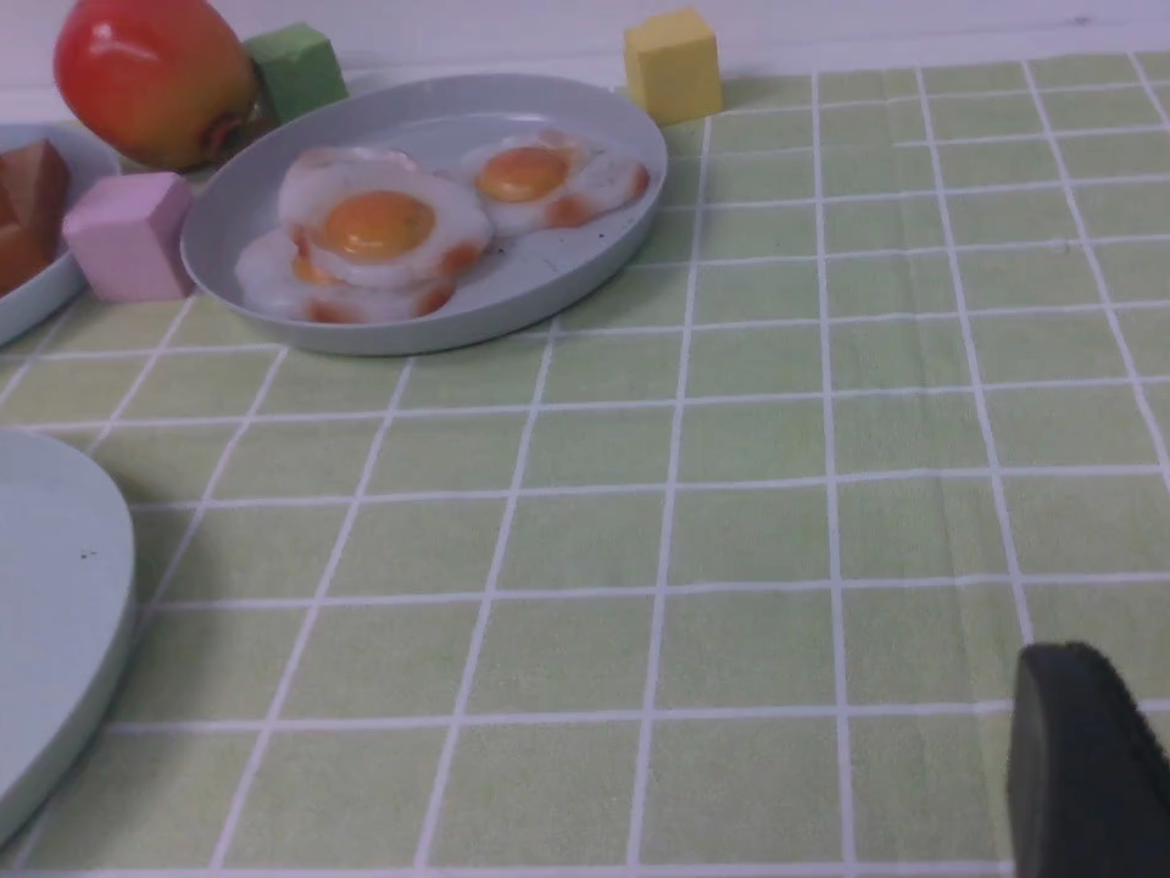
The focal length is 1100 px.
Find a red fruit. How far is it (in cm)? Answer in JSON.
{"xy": [154, 71], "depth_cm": 45.0}
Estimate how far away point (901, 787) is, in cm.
25.3
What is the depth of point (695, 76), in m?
0.49
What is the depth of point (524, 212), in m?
0.44
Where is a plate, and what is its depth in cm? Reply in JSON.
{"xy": [440, 117], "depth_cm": 50.2}
